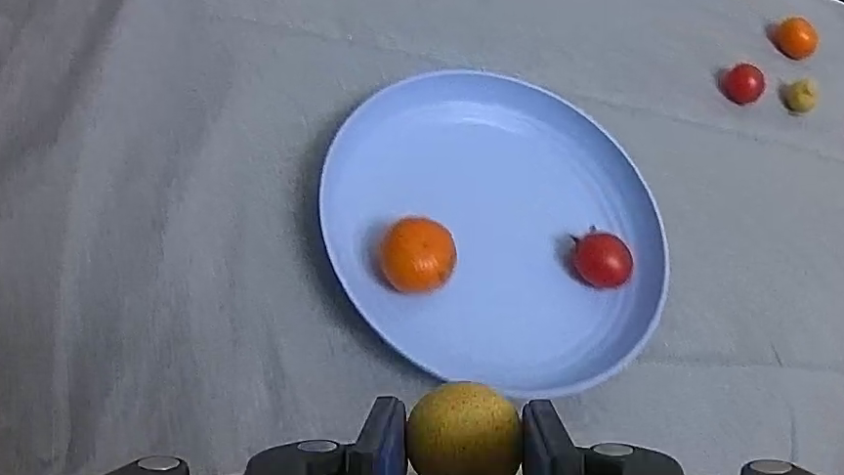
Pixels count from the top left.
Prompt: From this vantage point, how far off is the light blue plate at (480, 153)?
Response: approx. 41.3 cm

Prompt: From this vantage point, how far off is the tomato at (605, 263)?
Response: approx. 38.9 cm

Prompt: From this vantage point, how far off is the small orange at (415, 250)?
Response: approx. 34.7 cm

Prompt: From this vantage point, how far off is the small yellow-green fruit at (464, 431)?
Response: approx. 12.7 cm

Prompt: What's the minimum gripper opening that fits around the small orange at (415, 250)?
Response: approx. 3.7 cm

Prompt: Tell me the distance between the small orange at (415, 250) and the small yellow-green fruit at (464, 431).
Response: approx. 22.3 cm

